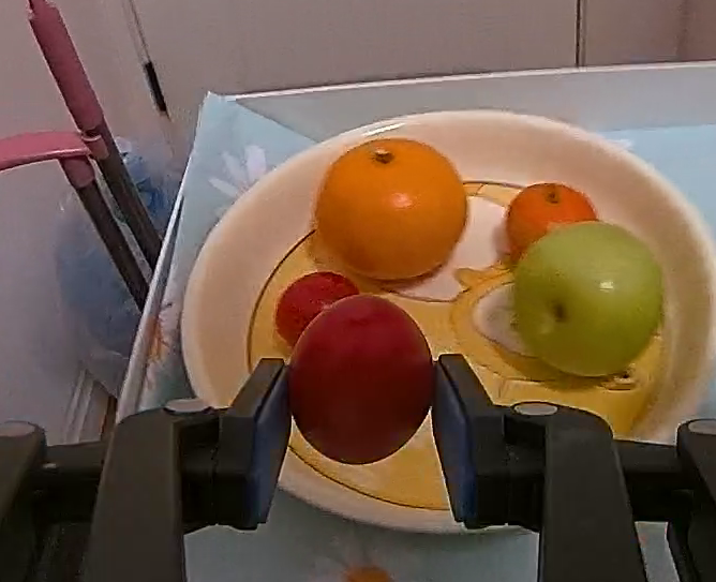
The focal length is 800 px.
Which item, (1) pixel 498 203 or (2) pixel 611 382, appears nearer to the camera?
(2) pixel 611 382

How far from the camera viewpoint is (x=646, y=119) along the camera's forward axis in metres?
0.373

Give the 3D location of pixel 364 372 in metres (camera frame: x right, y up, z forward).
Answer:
(0.001, -0.014, 0.142)

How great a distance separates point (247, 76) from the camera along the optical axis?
1.376 metres

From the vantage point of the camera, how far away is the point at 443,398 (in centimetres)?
13.4

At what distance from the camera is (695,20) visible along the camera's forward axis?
1200 mm

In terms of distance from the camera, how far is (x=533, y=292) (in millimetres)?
265

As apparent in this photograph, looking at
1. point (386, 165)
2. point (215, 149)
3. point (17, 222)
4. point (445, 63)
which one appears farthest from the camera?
point (445, 63)

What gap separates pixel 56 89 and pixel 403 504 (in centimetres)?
107.2

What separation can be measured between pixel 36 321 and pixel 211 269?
33.76 inches

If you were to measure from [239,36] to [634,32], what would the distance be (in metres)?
0.686

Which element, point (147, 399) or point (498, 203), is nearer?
point (147, 399)

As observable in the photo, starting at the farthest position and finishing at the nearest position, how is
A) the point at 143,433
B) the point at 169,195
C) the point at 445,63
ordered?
the point at 445,63 → the point at 169,195 → the point at 143,433

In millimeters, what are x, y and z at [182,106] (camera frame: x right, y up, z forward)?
(-326, 336, 1429)

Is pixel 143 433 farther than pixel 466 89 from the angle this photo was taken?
No

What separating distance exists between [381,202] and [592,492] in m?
0.225

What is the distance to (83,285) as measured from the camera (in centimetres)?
97.1

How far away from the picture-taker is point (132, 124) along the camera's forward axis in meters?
1.440

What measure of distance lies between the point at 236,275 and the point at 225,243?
0.045 ft

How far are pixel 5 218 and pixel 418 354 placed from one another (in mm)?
980

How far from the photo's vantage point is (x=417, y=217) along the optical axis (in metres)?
0.301

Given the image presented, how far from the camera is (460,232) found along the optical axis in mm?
314

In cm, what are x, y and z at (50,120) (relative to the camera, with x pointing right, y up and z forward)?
(-46.7, 24.9, 113.3)
